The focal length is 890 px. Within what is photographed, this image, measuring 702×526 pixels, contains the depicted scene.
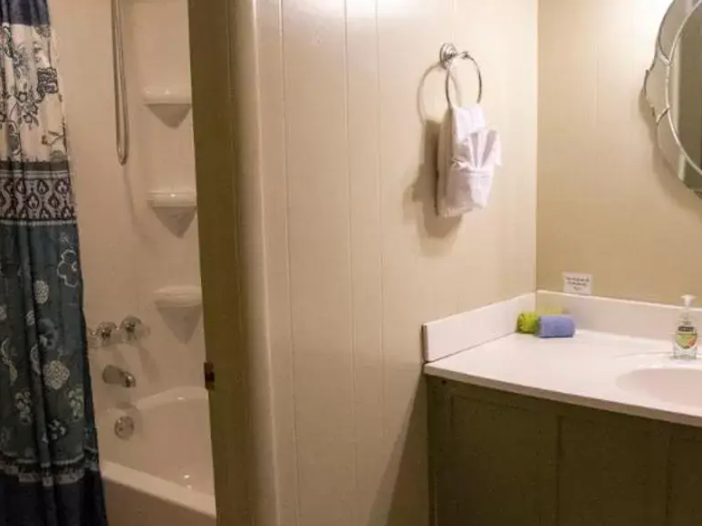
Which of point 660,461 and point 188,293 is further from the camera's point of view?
point 188,293

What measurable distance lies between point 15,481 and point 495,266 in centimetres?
158

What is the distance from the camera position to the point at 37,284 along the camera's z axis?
9.21 ft

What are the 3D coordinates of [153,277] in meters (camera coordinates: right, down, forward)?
(-0.69, 0.06, 3.38)

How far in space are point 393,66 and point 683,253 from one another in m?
0.90

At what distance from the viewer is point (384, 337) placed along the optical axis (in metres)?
2.07

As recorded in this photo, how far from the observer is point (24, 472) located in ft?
9.24

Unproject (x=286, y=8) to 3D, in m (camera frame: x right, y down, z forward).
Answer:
(-0.11, -0.50, 1.78)

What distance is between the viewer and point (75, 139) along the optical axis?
3172mm

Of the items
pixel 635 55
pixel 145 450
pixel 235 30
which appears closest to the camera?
pixel 235 30

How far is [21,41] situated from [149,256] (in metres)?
0.88

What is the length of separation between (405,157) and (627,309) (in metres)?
0.77

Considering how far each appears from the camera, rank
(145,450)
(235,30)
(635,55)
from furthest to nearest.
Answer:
(145,450), (635,55), (235,30)

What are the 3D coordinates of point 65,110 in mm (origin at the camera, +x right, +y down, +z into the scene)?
(-908, -497, 3125)

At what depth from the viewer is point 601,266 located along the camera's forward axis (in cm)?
240

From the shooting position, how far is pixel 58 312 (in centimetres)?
283

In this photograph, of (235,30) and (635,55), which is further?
(635,55)

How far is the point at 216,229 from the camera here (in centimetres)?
180

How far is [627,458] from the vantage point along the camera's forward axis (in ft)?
6.12

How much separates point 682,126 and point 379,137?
81cm

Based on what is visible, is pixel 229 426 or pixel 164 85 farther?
pixel 164 85

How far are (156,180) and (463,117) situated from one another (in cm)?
158

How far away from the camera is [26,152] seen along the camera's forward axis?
2.79 meters
